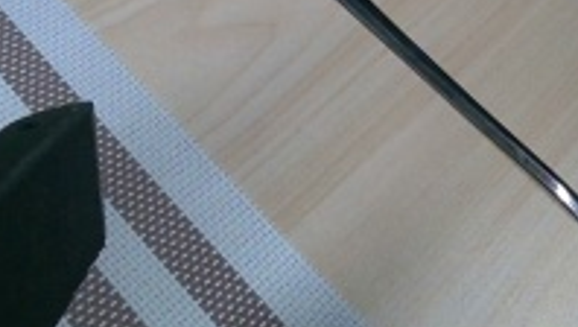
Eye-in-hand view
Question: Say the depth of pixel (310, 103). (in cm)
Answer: Close to 17.9 centimeters.

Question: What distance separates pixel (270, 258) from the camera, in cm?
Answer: I'd estimate 15.7 centimeters.

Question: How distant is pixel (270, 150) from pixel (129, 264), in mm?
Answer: About 46 millimeters.

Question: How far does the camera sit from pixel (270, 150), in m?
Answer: 0.170 meters or so.

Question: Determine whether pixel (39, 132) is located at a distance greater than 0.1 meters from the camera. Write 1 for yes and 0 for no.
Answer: 0

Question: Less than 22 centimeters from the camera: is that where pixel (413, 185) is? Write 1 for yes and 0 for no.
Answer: 1

